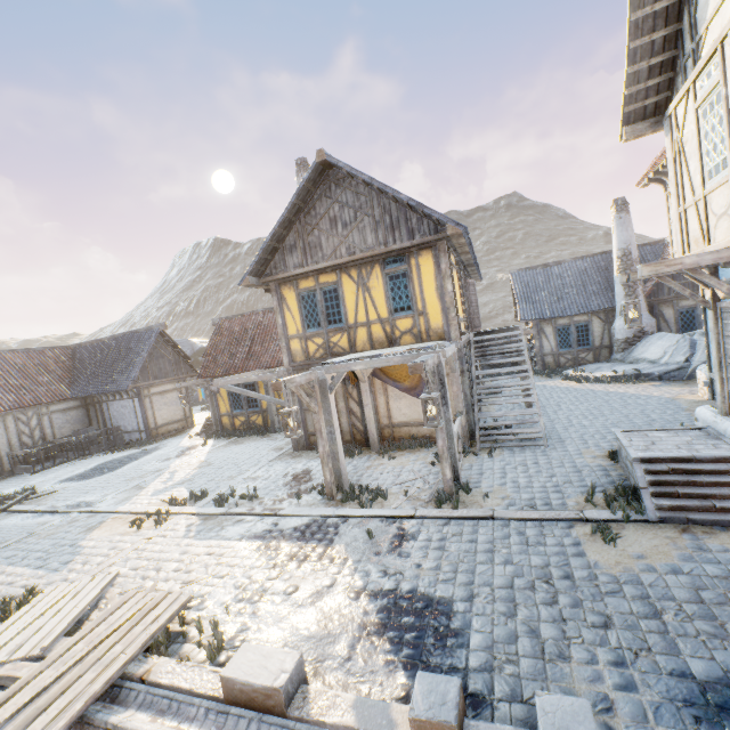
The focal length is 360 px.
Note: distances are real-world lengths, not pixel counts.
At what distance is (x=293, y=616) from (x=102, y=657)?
7.47 feet

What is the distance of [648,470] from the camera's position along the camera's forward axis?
6.14 metres

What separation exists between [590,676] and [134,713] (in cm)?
467

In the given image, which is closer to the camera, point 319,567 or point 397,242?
point 319,567

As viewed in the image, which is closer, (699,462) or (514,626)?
(514,626)

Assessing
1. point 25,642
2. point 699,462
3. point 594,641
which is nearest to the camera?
point 594,641

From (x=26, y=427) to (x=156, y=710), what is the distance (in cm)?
1967

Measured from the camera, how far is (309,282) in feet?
39.0

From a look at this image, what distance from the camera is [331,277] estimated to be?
38.1 feet

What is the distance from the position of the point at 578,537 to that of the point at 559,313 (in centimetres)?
1625

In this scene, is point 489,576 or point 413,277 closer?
point 489,576

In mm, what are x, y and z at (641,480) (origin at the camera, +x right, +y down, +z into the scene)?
(4576, 1916, 6039)

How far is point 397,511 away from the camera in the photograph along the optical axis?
7.21m

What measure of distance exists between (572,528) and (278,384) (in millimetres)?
5522

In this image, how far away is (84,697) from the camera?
12.6ft

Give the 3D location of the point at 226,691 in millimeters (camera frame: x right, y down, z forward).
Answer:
(-1408, 3319, 3707)

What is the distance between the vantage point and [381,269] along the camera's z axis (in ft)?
36.2

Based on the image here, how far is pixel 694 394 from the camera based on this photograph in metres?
11.9

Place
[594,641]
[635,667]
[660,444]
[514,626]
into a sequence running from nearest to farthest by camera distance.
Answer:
[635,667] → [594,641] → [514,626] → [660,444]

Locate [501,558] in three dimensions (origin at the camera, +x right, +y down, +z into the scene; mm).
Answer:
(2017, 2862, 5402)

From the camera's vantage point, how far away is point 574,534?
5.68 meters

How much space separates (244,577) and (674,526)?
264 inches

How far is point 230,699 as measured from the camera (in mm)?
3699
